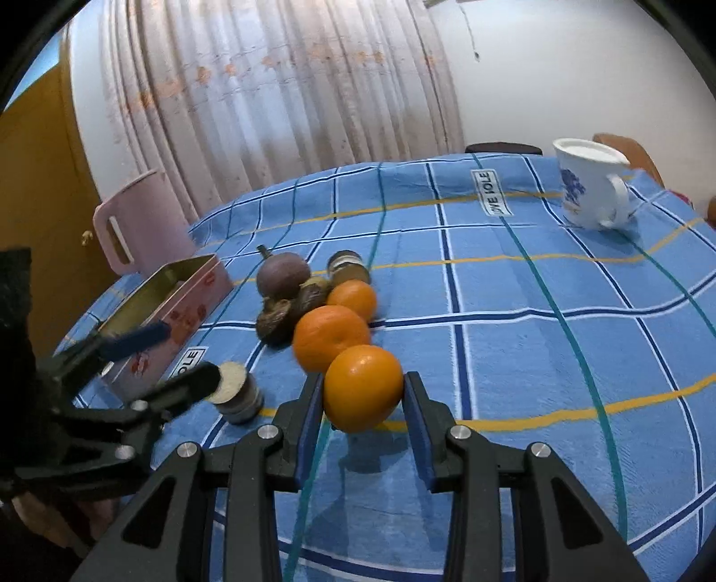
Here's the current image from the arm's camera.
How far off is the spot at [227, 388] from the spot at [456, 287] (centimeters)? Digits only. 18.0
Depth reading at the spot at [456, 287] (centimeters)? Digits only. 20.9
What's the camera depth reading for the spot at [524, 268] (centimeters)? Digits only. 20.5
Is the spot at [538, 201] or the spot at [373, 481] the nearer one? spot at [373, 481]
I'd like the distance from the camera to the spot at [470, 233]. Answer in centimeters. Digits only. 27.4
which one is more distant the spot at [227, 388] or the spot at [246, 264] spot at [246, 264]
